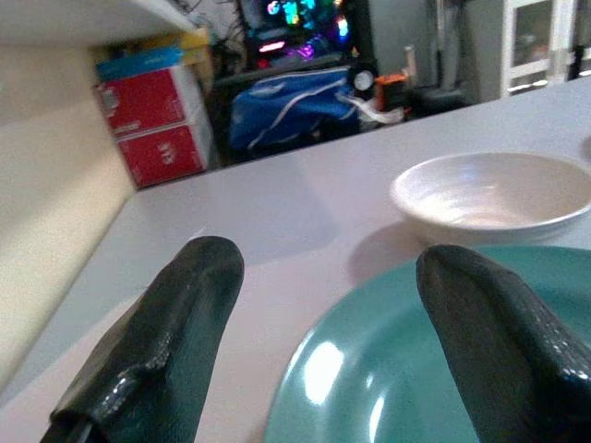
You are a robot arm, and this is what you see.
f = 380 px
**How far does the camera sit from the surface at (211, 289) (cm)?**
approximately 8.0 centimeters

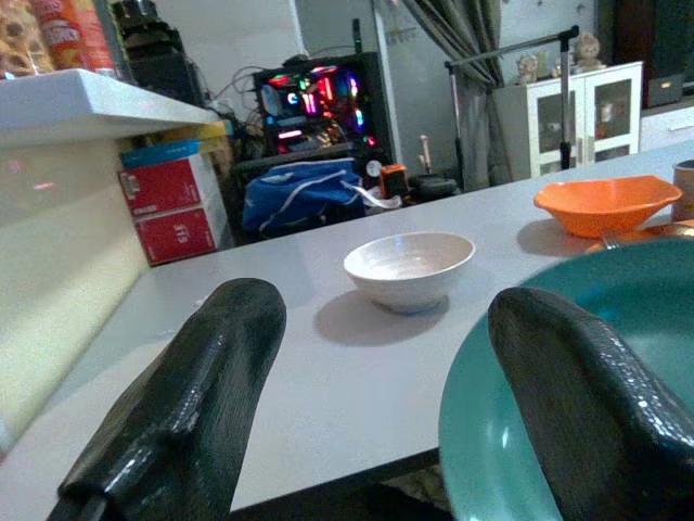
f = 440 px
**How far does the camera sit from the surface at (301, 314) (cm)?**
approximately 55.1 centimeters

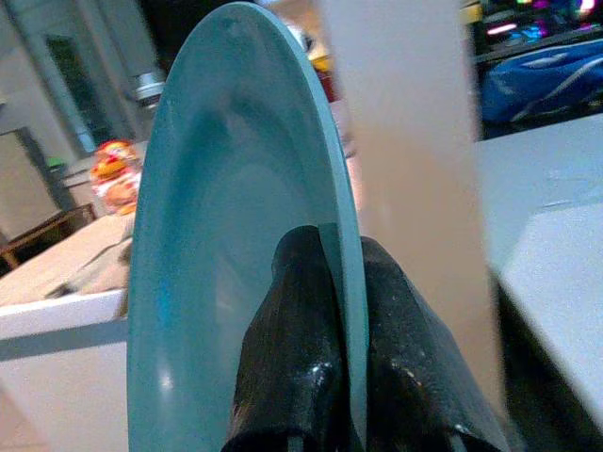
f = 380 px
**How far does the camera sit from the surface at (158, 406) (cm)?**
approximately 18.8 centimeters

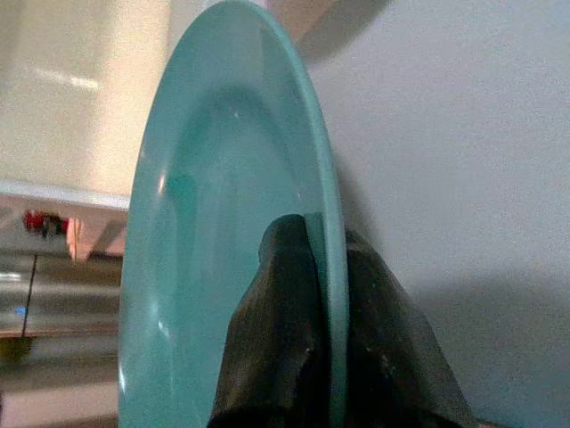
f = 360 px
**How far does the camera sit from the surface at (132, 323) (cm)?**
approximately 22.1 centimeters

